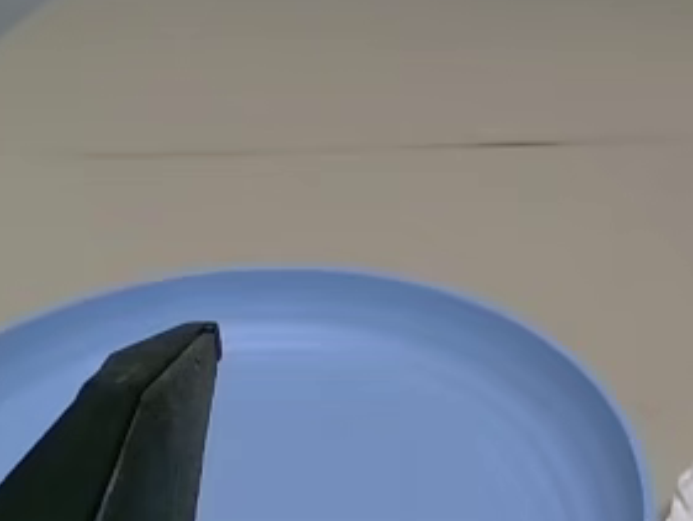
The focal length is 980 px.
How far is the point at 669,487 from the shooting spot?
0.817ft

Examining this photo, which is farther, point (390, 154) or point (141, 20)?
point (141, 20)

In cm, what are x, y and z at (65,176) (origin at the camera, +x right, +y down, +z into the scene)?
(-13.3, -4.0, 46.9)

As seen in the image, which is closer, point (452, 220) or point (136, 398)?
point (136, 398)

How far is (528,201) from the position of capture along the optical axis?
1.365 feet

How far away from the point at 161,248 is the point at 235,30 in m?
0.36

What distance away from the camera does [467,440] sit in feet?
0.84

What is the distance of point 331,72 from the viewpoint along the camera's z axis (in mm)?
602

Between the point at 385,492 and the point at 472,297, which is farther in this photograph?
the point at 472,297

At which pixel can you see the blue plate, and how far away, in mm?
(255,492), 249 mm

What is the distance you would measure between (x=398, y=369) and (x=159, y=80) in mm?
380

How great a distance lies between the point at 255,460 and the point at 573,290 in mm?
142

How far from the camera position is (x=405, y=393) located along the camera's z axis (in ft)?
0.91

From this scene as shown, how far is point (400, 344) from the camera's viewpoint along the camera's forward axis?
0.29 m

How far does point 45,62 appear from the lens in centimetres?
66.2

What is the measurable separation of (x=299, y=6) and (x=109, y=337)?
52.7 cm

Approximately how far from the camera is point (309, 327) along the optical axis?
305 mm

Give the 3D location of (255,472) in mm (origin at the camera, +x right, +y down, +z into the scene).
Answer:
(-23, 56, 256)
